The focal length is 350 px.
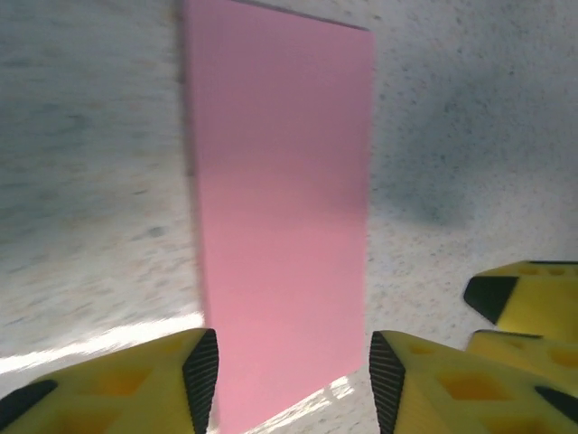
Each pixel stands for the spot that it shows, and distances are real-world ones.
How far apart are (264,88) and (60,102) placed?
76 mm

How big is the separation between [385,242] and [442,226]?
2.40 inches

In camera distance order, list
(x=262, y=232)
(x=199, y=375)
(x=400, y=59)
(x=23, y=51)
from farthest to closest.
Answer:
(x=400, y=59) → (x=262, y=232) → (x=23, y=51) → (x=199, y=375)

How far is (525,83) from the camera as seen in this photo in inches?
11.06

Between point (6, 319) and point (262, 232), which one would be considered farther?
point (262, 232)

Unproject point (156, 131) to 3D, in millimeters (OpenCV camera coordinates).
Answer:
(-48, -31, 128)

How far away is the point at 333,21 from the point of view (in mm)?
163

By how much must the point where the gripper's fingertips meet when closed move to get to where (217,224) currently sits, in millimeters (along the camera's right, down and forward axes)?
(-32, -31, 56)

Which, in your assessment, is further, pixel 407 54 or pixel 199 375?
pixel 407 54

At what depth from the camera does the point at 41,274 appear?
11.6cm

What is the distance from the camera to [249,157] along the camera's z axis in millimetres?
152

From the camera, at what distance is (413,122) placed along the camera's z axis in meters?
0.210

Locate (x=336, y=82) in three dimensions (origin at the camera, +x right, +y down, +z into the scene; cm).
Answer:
(2.3, -6.5, 17.1)

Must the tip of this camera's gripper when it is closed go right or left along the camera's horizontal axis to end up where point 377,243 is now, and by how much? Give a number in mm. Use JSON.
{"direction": "right", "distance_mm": 53}

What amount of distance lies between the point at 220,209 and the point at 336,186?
65mm

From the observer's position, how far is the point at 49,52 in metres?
0.106

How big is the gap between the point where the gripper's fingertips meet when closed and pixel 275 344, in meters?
0.094

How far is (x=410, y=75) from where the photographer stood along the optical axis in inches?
7.90

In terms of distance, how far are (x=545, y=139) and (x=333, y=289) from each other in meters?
0.271

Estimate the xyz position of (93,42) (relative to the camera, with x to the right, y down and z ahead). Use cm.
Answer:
(-6.3, -5.6, 11.2)

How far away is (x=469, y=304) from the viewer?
7.00 inches

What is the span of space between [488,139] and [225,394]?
250mm

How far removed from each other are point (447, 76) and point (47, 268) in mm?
234

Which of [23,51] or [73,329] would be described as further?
[73,329]

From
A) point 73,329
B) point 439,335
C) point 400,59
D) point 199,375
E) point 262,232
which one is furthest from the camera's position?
point 439,335

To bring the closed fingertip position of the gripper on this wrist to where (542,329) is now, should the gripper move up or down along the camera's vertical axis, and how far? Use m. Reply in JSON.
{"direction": "down", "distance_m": 0.020}

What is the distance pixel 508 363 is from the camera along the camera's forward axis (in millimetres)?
114
